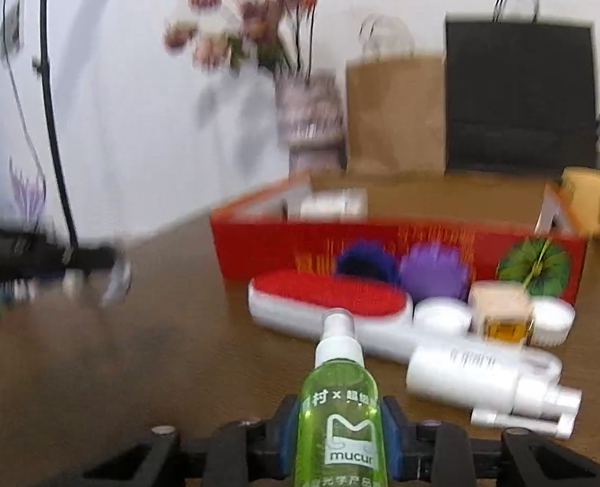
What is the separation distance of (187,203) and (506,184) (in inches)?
36.07

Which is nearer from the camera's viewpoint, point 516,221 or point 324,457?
point 324,457

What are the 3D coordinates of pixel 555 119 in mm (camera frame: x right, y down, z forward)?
(386, -213, 508)

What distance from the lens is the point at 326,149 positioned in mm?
769

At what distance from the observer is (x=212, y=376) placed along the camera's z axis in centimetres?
25.5

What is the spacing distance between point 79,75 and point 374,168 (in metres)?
1.202

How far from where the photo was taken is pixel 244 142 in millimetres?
974

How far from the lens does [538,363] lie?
0.190 meters

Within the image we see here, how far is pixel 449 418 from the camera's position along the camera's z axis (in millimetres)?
185

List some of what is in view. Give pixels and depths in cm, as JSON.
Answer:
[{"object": "blue ridged lid", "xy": [366, 256], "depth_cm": 29.6}, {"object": "red lint brush", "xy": [331, 293], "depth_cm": 28.2}, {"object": "purple ridged lid", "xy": [433, 269], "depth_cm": 27.1}, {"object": "green spray bottle", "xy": [339, 432], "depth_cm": 10.8}, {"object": "white pump bottle", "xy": [478, 379], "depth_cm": 17.9}, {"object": "square perfume bottle", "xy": [502, 317], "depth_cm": 22.3}]

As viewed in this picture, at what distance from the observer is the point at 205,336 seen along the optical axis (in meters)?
0.305

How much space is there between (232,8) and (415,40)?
0.464 m

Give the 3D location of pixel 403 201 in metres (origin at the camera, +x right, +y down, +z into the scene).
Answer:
(0.136, -0.059, 0.515)

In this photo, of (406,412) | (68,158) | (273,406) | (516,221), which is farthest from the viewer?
(68,158)

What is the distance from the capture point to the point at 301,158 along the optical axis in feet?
2.549

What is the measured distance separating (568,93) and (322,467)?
0.637 metres

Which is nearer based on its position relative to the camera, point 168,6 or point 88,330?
point 88,330

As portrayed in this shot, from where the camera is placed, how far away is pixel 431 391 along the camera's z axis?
195 millimetres
